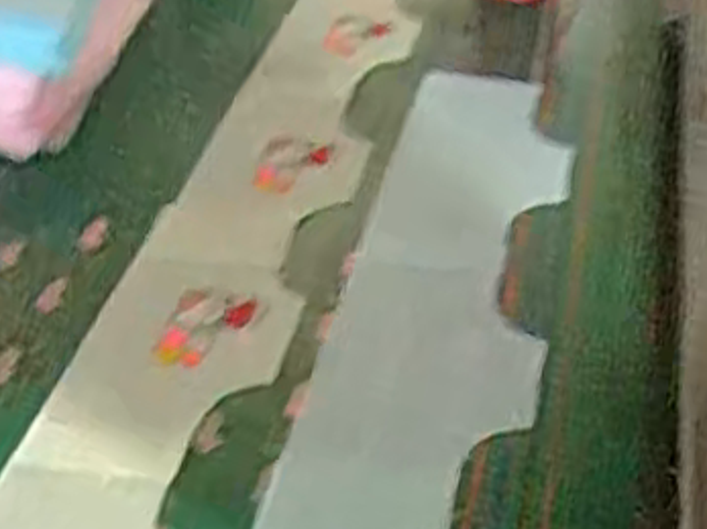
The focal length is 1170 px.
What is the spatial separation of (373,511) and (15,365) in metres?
0.28

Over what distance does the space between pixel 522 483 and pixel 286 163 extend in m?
0.38

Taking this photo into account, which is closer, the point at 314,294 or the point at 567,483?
the point at 567,483

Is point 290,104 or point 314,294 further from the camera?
point 290,104

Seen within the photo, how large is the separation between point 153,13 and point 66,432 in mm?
738

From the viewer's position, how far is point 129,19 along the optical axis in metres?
1.33

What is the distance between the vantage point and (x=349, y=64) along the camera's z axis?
1233 millimetres

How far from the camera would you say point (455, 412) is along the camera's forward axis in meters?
0.80

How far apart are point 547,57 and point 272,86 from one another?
453 mm

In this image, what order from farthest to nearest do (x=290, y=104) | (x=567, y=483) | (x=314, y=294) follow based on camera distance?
(x=290, y=104) → (x=314, y=294) → (x=567, y=483)

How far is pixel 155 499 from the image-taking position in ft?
2.37

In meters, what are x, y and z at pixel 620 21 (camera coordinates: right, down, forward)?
(0.305, -0.279, 1.316)

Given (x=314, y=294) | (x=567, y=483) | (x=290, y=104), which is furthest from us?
(x=290, y=104)

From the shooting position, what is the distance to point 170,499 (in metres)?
0.72

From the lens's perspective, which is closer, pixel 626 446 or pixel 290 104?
pixel 626 446

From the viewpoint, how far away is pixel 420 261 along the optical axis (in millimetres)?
893

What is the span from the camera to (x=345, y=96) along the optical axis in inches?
42.40

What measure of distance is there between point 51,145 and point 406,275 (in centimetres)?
36.1

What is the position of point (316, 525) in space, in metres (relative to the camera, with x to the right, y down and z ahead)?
(-0.021, 0.157, 0.702)

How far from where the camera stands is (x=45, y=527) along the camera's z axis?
0.71 meters

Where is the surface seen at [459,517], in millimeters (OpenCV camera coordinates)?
(65, 157, 713)

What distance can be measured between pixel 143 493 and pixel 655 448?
343 mm

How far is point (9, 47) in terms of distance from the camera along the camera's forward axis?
1.05m
